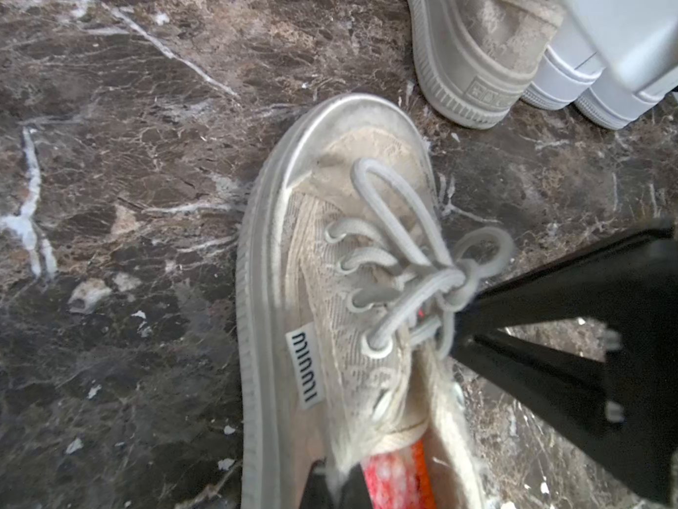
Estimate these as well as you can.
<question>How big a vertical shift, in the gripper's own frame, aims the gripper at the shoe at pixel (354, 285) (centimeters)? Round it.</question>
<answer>up 4</answer>
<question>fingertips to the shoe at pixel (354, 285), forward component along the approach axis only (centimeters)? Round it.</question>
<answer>3</answer>
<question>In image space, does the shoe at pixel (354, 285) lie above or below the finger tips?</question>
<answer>above</answer>
